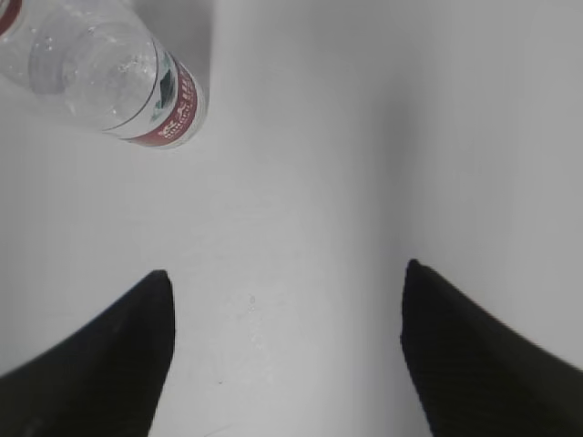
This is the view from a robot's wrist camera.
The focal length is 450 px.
depth at point x=363, y=91: 348 mm
point x=554, y=334 depth value: 353 mm
depth at point x=13, y=269: 352 mm
measured depth of point x=220, y=397: 355 mm
